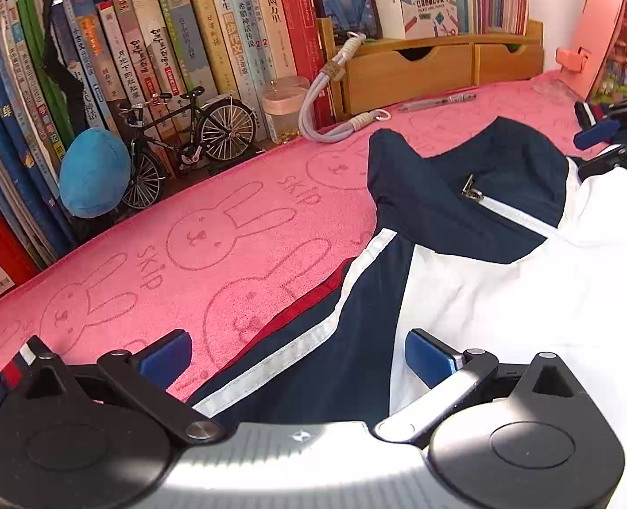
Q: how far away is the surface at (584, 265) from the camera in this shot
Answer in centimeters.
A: 14.6 centimetres
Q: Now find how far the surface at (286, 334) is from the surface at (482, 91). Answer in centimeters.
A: 45.9 centimetres
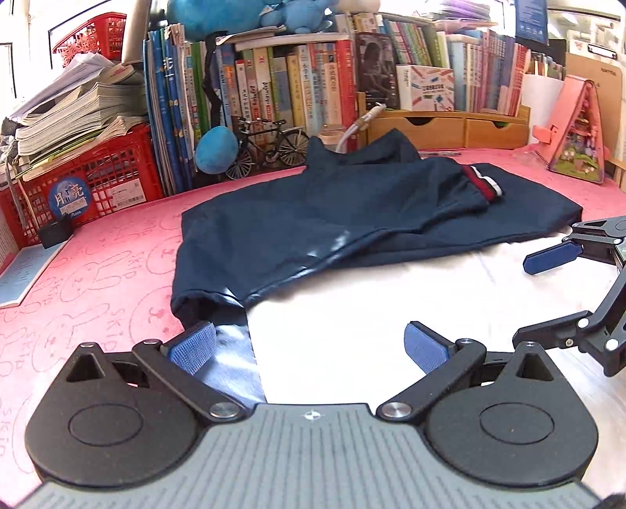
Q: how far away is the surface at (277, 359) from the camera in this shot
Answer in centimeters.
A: 17.2 centimetres
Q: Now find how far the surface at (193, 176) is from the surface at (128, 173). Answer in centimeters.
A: 11.4 centimetres
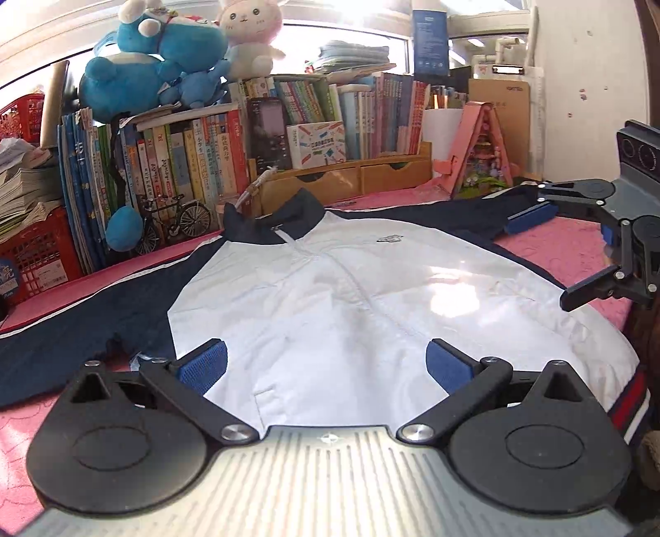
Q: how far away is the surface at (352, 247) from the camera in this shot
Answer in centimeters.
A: 40.8 centimetres
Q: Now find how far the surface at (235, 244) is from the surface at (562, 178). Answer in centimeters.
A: 78.4 centimetres
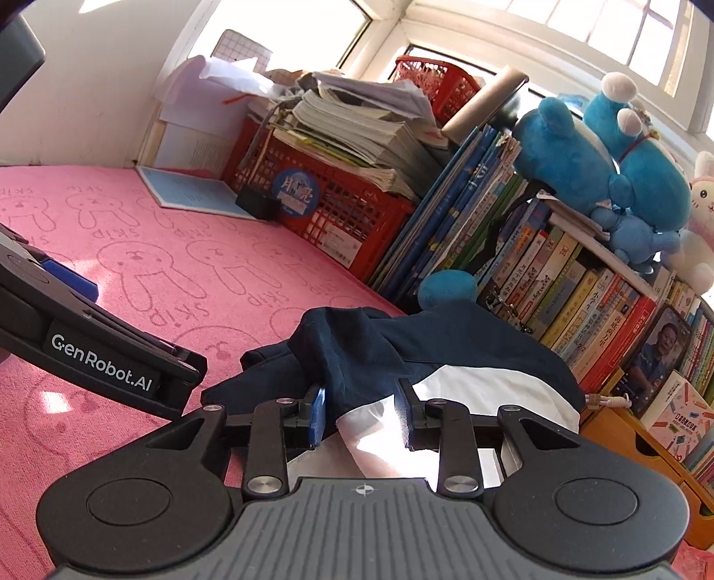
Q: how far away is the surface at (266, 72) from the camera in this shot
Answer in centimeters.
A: 50.4 centimetres
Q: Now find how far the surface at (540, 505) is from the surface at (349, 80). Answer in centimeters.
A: 51.7 centimetres
